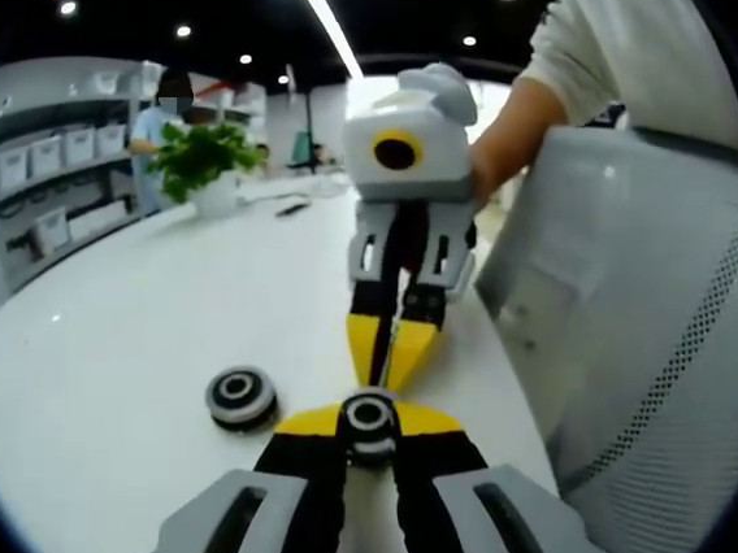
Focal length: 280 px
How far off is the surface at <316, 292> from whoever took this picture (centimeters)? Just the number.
27

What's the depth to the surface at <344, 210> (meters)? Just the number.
0.61

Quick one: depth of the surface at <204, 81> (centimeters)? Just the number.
266

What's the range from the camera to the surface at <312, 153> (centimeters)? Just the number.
194

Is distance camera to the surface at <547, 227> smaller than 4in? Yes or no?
no

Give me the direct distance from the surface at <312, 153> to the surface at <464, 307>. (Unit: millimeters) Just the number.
2027

